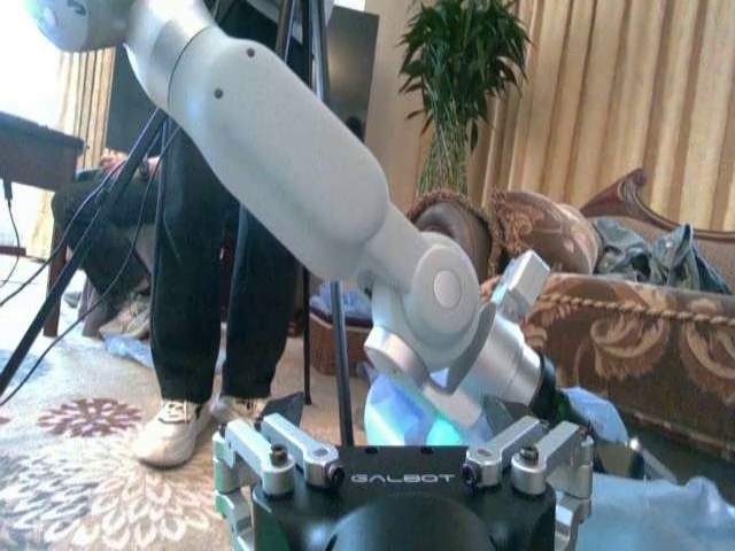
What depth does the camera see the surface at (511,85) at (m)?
2.686 m

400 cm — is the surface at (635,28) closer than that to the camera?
yes

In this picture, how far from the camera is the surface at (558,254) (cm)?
105.4 cm

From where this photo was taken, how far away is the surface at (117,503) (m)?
0.681 m

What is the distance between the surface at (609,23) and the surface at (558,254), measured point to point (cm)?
186.8 cm

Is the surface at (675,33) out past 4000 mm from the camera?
no

